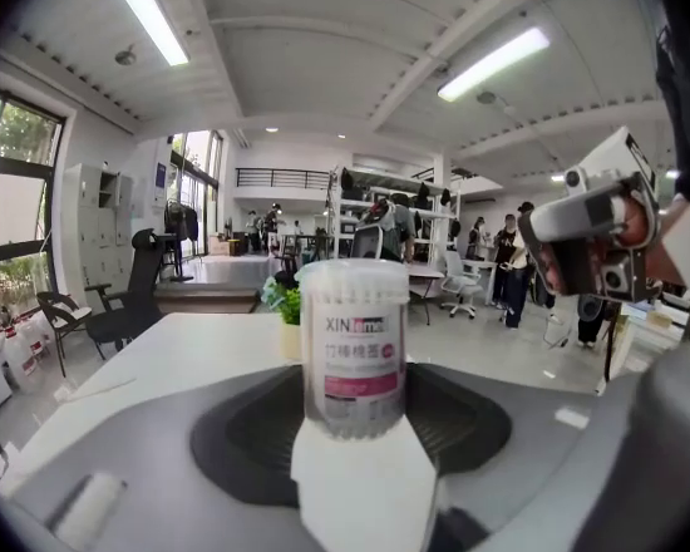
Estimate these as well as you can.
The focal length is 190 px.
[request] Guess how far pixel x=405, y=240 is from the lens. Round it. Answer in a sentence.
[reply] Pixel x=405, y=240 sits about 174 centimeters away.
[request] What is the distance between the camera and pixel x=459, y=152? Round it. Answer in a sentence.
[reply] I'd estimate 290 centimeters.
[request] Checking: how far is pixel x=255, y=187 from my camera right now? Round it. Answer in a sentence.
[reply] I'd estimate 626 centimeters.
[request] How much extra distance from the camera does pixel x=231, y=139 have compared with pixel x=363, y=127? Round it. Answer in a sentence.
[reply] It's 297 centimeters farther away.
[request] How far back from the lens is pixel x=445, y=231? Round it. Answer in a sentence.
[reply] I'd say 304 centimeters.
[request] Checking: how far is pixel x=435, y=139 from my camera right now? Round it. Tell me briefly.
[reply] About 275 centimeters from the camera.
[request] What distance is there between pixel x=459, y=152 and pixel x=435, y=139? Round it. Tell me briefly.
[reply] 59 centimeters or so.
